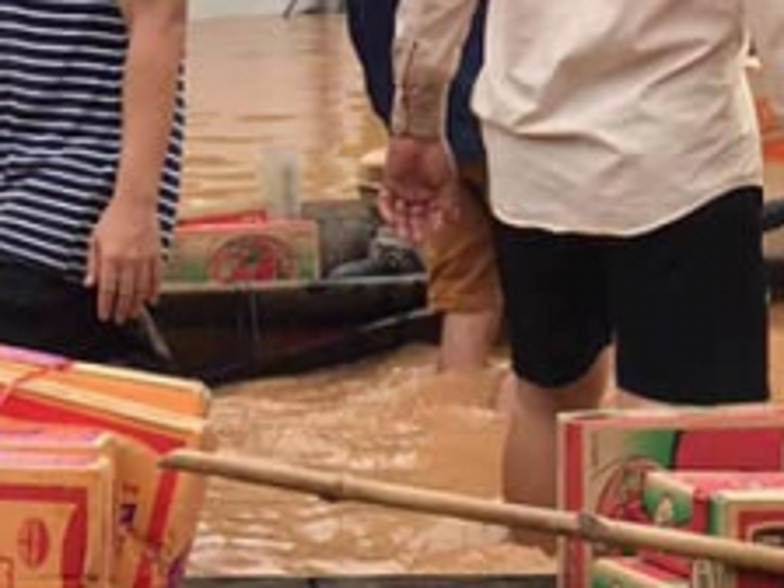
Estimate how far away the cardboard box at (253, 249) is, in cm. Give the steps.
Edge pixels: (170, 249), (320, 249)
True size ≈ 36.0 cm
Size in the image = 320 − 170 = 150 px
Focal length ≈ 3930 px
Distance = focal length × true size ÷ size in the image = 3930 × 36.0 ÷ 150 = 943.2 cm
